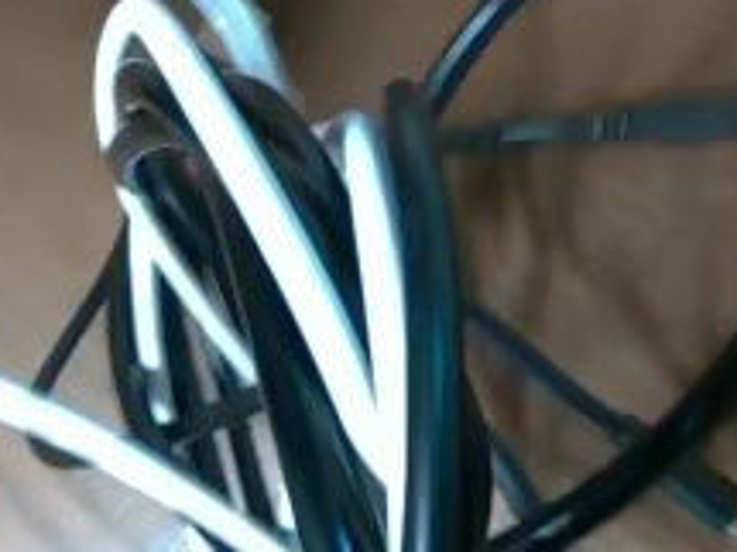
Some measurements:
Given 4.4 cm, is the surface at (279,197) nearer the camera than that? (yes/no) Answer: No.
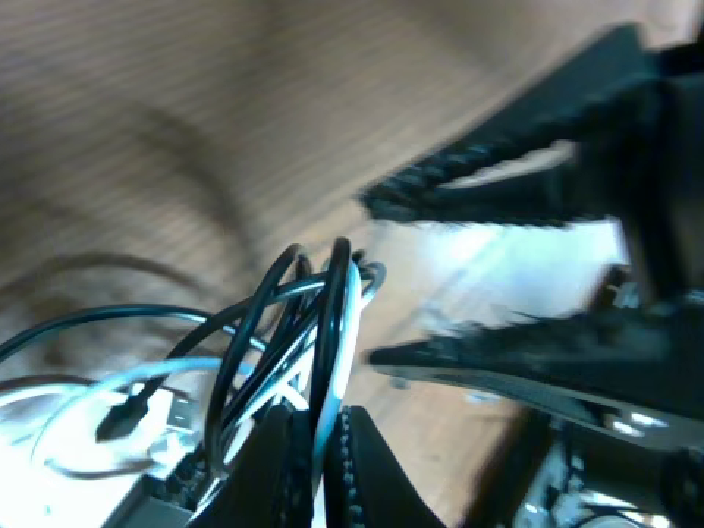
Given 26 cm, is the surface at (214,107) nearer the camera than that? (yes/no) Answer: Yes.
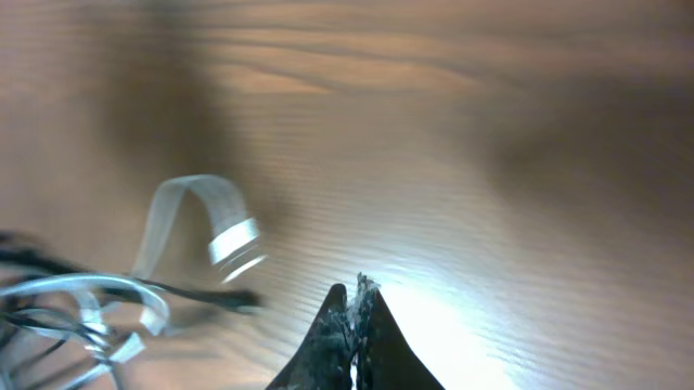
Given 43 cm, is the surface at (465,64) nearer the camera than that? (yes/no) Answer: Yes.
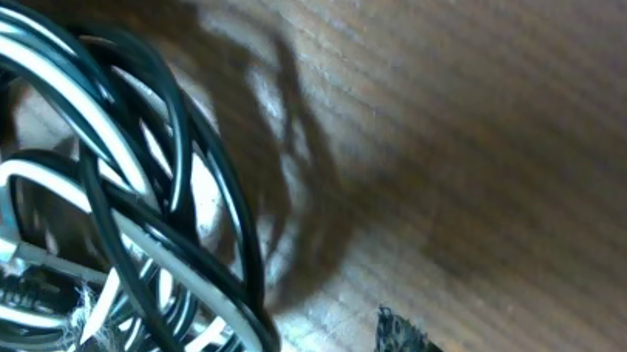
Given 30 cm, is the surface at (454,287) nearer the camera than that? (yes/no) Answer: Yes.
